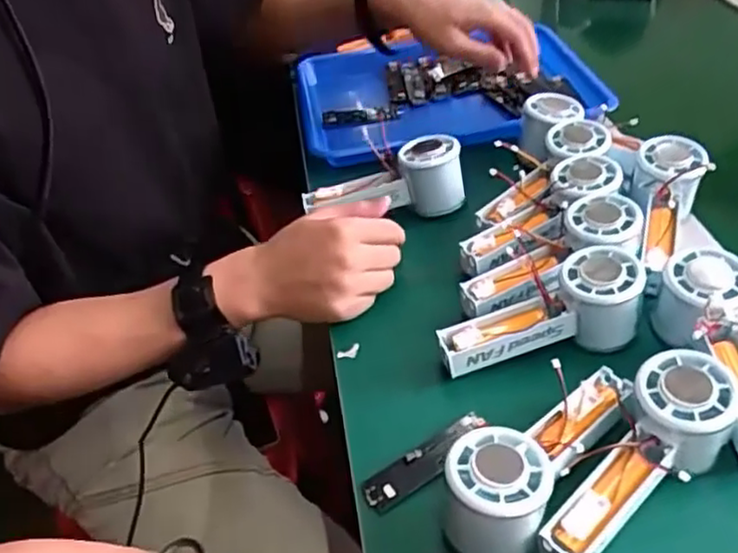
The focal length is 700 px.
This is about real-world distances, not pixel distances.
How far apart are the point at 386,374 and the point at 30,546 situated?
25.7cm

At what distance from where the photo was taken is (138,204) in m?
0.619

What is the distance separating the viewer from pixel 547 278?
53.0 cm

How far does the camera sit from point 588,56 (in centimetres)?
125.2

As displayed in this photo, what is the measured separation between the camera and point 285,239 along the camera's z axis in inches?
22.00

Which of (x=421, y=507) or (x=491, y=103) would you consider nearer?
(x=421, y=507)

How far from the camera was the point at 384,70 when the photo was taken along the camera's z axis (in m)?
0.889

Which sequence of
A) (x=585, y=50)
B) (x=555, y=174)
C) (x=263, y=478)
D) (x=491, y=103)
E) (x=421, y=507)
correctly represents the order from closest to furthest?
(x=421, y=507)
(x=555, y=174)
(x=263, y=478)
(x=491, y=103)
(x=585, y=50)

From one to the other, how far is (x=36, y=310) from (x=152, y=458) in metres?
0.185

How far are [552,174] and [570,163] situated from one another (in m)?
0.018

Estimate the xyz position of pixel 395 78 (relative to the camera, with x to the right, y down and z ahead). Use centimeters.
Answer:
(3.4, -25.4, 89.1)

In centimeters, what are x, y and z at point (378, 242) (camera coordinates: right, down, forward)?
(0.7, -2.7, 55.0)

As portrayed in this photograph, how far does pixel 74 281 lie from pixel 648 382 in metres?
0.484

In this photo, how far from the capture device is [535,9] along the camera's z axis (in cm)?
154.0

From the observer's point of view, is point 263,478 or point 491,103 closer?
point 263,478

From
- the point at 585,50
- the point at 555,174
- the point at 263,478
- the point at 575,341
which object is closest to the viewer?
the point at 575,341

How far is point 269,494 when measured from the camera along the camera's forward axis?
0.667 m

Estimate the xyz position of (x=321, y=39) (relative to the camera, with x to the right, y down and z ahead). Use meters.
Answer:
(-0.057, -0.289, 0.849)

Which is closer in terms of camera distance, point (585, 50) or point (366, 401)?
point (366, 401)

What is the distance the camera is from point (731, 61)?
1470mm

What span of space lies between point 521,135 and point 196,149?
35.7 centimetres

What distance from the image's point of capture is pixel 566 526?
38.1 cm

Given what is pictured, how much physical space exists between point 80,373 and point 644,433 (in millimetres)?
423
